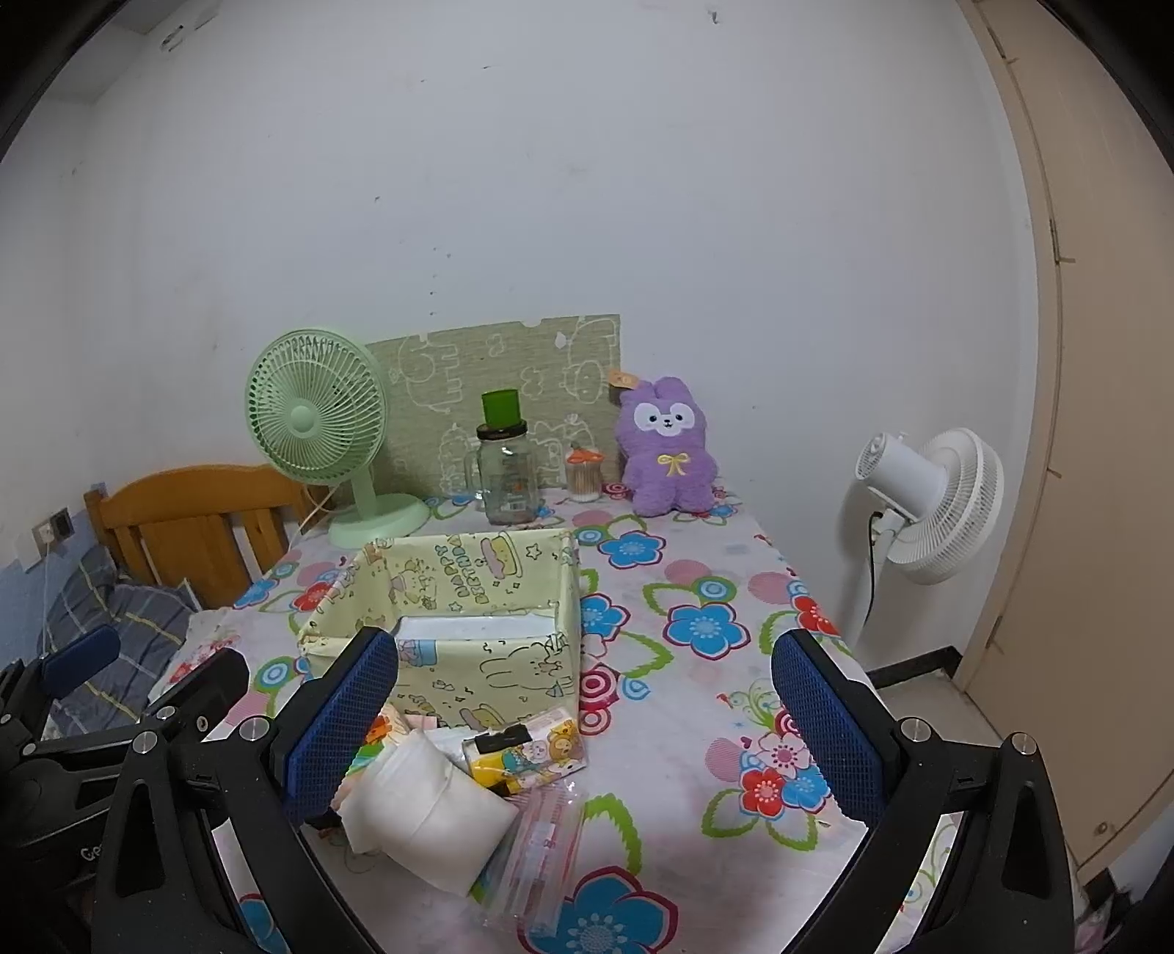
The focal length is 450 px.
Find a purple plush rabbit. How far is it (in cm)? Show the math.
Pixel: (670, 472)
Endpoints: (625, 453), (704, 441)
Apparent span = sqrt((704 - 625)**2 + (453 - 441)**2) = 80 px
True span ~ 11.8 cm
Depth = focal length * true span / apparent span = 450 * 11.8 / 80 = 66.4 cm
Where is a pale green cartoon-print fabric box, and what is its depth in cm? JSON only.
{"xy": [470, 677], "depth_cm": 27.3}
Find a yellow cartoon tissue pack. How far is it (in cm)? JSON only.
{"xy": [532, 753], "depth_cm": 24.5}
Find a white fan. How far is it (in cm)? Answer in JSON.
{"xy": [939, 492], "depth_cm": 57.9}
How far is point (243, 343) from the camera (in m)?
0.65
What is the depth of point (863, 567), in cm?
86.9
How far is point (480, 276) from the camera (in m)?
0.64
